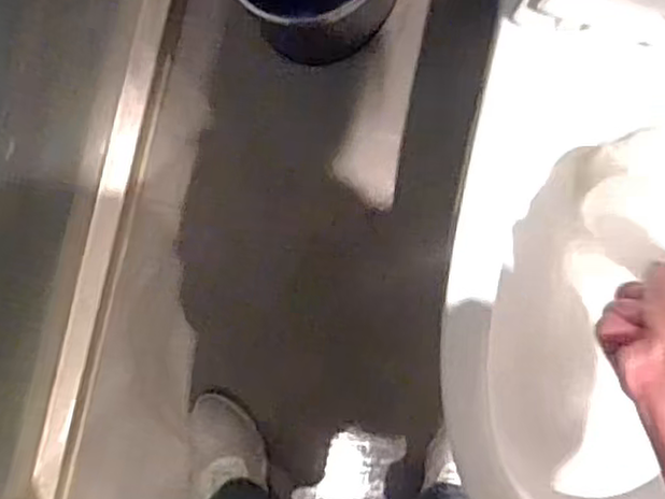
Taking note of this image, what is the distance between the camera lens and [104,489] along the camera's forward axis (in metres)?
1.027

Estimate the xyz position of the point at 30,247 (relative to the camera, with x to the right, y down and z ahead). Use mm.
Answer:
(-382, -5, 921)

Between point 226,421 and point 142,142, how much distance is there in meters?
0.396

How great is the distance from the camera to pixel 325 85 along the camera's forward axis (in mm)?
965

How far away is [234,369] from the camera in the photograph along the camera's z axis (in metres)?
1.031

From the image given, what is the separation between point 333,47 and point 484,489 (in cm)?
58.5

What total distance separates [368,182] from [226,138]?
0.205 metres

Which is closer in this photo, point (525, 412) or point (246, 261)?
point (525, 412)

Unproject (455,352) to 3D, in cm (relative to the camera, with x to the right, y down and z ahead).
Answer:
(10.1, 8.2, 59.5)

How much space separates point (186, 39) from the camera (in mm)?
952

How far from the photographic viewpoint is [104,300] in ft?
3.228

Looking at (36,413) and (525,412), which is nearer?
(525,412)

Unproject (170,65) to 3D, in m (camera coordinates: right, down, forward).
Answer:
(-0.219, -0.251, 0.955)

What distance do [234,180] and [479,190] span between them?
0.485 m

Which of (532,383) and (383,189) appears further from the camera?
(383,189)

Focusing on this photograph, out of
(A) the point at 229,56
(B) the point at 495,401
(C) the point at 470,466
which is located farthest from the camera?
(A) the point at 229,56

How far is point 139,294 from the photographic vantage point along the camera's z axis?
1.002m

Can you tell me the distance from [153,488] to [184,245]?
32.7cm

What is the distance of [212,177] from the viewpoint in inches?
38.94

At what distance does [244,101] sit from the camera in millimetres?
969

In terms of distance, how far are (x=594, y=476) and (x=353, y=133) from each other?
51.5cm

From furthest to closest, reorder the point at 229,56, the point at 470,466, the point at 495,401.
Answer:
the point at 229,56, the point at 495,401, the point at 470,466

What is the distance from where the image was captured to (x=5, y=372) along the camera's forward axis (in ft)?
3.174
